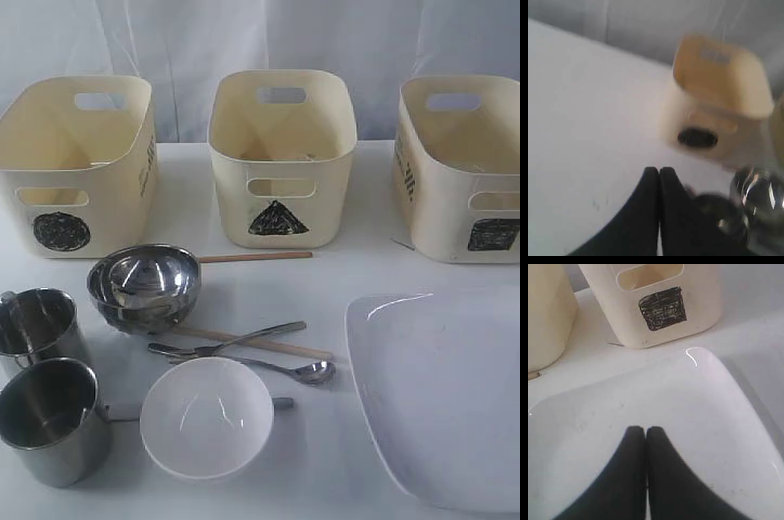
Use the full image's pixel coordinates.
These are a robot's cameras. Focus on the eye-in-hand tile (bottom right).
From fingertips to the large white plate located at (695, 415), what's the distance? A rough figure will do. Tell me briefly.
The large white plate located at (695, 415) is located 23 centimetres from the end effector's fingertips.
